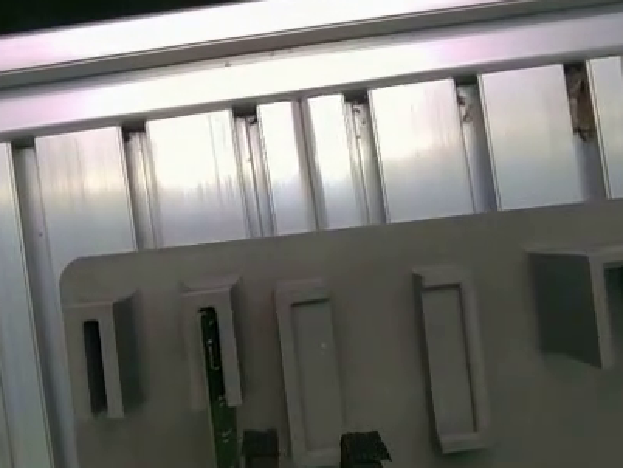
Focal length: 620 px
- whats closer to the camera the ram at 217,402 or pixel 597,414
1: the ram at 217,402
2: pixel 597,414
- 1
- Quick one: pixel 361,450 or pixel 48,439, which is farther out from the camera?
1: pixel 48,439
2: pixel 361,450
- 1
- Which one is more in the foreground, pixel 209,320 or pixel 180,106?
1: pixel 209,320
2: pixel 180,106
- 1
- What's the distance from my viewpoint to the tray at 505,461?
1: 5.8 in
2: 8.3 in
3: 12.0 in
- 2
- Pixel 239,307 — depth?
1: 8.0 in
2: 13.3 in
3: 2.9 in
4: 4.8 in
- 1
